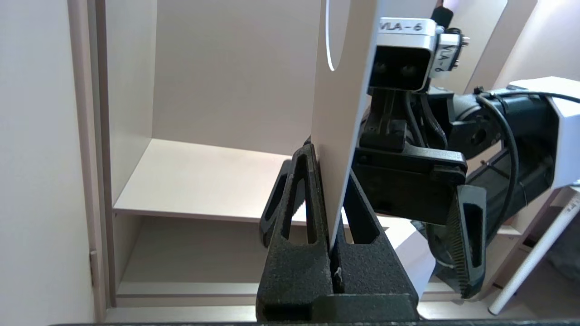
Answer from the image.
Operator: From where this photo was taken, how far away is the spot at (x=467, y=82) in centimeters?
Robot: 113cm
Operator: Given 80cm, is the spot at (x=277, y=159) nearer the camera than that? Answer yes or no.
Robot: no
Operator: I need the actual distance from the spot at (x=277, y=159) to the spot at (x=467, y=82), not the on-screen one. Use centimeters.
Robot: 81cm
